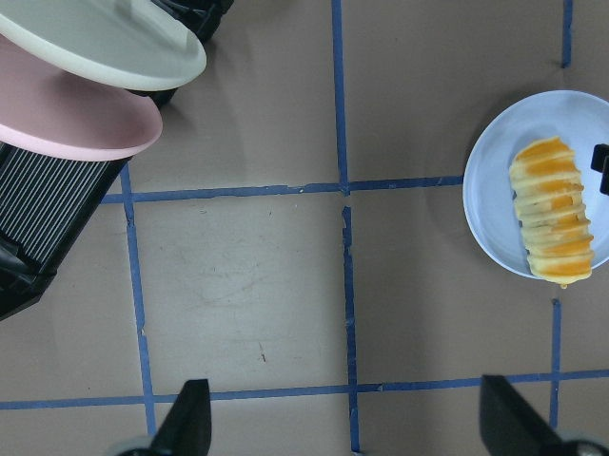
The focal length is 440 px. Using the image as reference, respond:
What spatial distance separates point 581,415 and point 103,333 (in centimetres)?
58.1

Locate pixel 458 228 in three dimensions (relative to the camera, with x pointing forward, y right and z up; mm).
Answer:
(499, 169, -2)

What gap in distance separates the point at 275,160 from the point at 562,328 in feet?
1.275

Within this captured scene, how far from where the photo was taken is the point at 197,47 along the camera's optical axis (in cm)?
42.7

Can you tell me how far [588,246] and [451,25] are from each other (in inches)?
10.63

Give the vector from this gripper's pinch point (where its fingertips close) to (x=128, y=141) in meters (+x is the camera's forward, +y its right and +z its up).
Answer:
(0.216, -0.165, 0.132)

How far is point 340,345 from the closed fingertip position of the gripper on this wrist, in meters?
0.366

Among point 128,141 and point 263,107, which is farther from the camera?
point 263,107

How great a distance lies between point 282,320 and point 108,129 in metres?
0.274

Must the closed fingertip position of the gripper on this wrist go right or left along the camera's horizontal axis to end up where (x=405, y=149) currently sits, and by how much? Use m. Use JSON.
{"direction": "right", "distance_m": 0.095}

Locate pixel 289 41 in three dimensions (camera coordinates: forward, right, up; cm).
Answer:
(46.7, -2.0, 19.7)

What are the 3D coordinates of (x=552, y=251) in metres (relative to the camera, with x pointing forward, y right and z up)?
(0.449, 0.249, -0.025)

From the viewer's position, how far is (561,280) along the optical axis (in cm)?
45.4

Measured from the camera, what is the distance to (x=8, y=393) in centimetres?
51.9

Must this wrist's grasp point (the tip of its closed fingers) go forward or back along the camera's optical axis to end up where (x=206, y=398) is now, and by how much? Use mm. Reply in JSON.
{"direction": "back", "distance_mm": 19}

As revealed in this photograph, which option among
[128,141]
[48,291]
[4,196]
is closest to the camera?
[128,141]

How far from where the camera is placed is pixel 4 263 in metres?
0.453

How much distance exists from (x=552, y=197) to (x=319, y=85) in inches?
10.50

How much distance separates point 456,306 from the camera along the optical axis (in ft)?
1.677

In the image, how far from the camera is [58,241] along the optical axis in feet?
1.505

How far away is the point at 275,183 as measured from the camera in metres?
0.488

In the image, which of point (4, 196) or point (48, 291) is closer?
point (4, 196)

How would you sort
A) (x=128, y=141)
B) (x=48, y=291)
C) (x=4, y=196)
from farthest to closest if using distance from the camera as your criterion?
(x=48, y=291)
(x=4, y=196)
(x=128, y=141)

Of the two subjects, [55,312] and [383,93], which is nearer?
[383,93]

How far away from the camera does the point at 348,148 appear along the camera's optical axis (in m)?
0.484

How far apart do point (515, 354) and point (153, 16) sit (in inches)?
20.93

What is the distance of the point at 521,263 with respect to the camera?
0.494m
